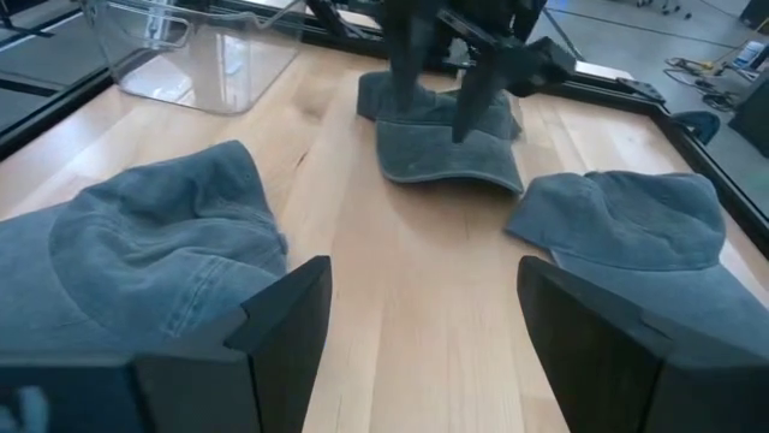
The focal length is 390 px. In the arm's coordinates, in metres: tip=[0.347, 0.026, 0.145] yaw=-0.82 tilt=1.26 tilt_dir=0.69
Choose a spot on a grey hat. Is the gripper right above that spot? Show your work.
Grey hat: pixel (421, 156)
Where the gripper would land: below the image
Error right in the image: about 0.040 m
Error up in the image: about 0.245 m
Image right, in the arm's axes = (cos(yaw), sin(yaw)) = (cos(-0.82), sin(-0.82)) = (0.682, -0.731)
Image up, in the arm's axes = (-sin(yaw), cos(yaw)) = (0.731, 0.682)
Move = error right * image right + error up * image up = 0.040 * (0.682, -0.731) + 0.245 * (0.731, 0.682) = (0.206, 0.138) m
Goal = tip + move = (0.347, 0.026) + (0.206, 0.138) = (0.553, 0.164) m
Distance to move = sqrt(0.206^2 + 0.138^2) = 0.248 m
Lined up (within 0.02 m)? 0.248 >= 0.02, so no
